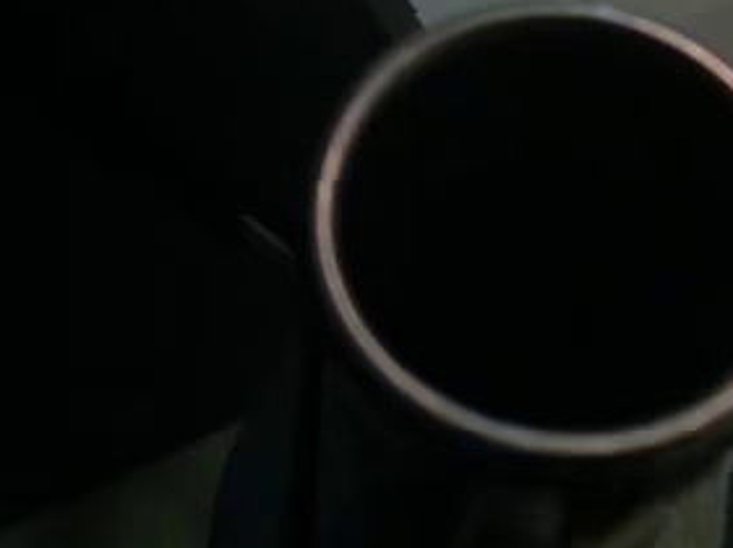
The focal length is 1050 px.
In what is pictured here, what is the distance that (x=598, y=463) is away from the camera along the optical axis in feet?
0.179

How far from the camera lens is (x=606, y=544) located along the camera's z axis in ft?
0.213

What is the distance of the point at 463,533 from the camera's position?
6.6 cm

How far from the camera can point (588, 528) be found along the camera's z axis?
0.062 metres

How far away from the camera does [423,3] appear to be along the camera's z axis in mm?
529
